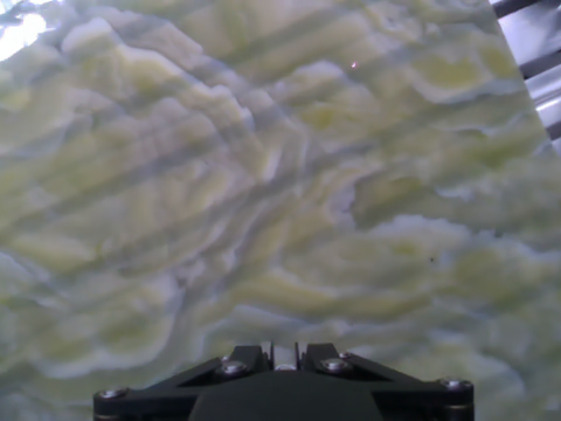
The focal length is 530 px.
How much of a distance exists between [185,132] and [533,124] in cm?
20.3

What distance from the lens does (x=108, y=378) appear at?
312 millimetres

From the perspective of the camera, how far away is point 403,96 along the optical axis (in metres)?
0.307

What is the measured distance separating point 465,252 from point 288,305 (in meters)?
0.108

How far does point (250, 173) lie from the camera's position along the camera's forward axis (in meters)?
0.310

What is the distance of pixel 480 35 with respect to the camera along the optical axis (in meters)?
0.306

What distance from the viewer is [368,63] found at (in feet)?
1.010

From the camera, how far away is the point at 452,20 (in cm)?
30.7

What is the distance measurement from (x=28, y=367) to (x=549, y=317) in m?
0.304

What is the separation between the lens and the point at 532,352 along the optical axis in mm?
304

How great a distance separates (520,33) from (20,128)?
298mm

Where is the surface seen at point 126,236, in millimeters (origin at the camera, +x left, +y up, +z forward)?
(90, -15, 312)

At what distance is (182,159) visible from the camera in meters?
0.311

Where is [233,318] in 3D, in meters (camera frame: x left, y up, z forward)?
(0.028, -0.063, 0.310)

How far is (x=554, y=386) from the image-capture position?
0.304 m

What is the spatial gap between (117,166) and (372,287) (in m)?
0.165

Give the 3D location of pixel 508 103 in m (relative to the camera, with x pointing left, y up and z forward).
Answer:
(-0.133, 0.062, 0.305)

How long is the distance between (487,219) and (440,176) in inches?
1.47
